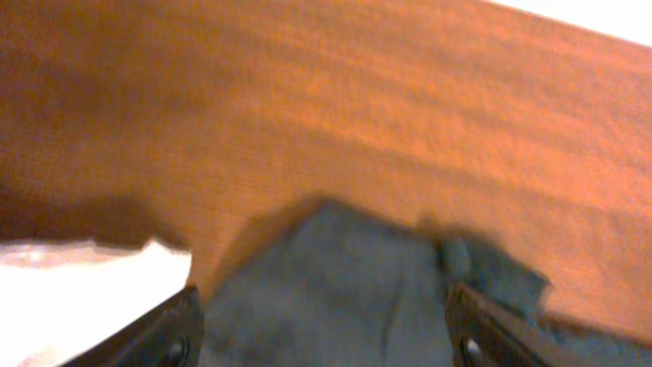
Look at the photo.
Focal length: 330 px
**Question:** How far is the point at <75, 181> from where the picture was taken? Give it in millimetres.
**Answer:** 219 millimetres

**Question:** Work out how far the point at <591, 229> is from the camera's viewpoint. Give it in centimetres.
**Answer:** 24.5 centimetres

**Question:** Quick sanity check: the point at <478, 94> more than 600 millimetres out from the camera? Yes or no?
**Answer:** No

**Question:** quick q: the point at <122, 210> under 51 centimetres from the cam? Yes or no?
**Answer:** Yes

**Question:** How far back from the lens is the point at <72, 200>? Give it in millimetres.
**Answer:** 217 millimetres

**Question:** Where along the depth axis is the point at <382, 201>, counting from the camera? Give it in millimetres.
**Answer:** 235 millimetres

